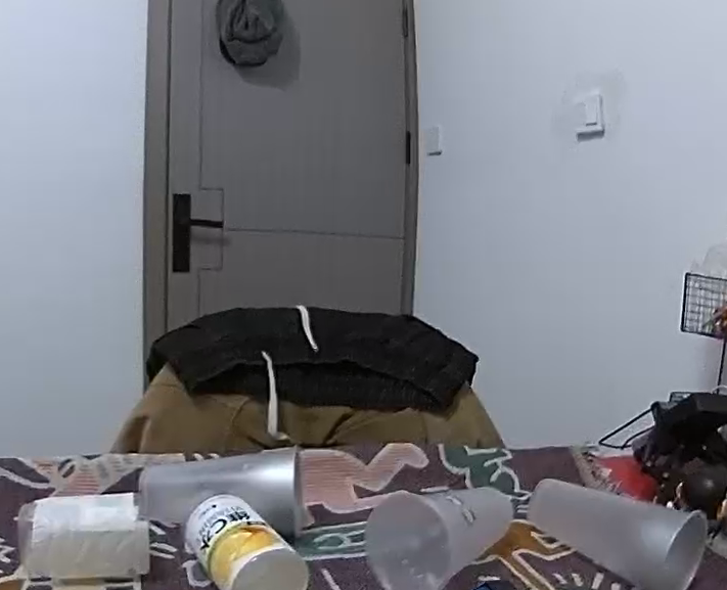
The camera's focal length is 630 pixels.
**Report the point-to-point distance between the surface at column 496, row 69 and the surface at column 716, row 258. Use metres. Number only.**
0.94

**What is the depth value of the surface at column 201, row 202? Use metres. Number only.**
1.84

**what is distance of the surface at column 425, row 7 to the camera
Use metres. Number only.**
2.00

